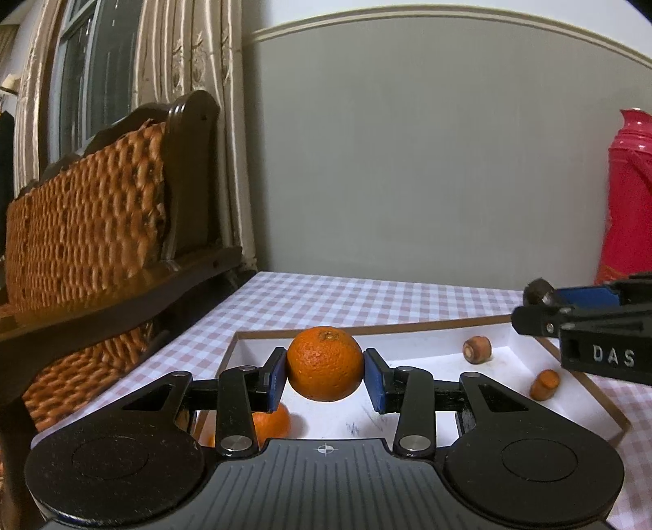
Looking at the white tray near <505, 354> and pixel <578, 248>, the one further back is pixel <578, 248>.
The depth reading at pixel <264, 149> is 60.2 cm.
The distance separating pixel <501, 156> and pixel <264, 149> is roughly 47.9 cm.
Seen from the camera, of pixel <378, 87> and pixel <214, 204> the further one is pixel <214, 204>.
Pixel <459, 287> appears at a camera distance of 51.8 cm.
